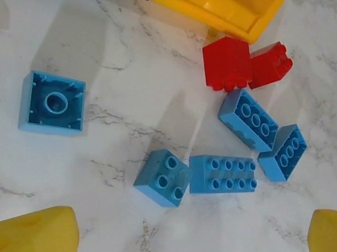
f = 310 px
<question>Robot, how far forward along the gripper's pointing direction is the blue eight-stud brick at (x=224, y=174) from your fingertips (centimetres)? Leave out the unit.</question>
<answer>14.4</answer>
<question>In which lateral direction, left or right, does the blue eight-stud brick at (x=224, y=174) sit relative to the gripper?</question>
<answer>right</answer>
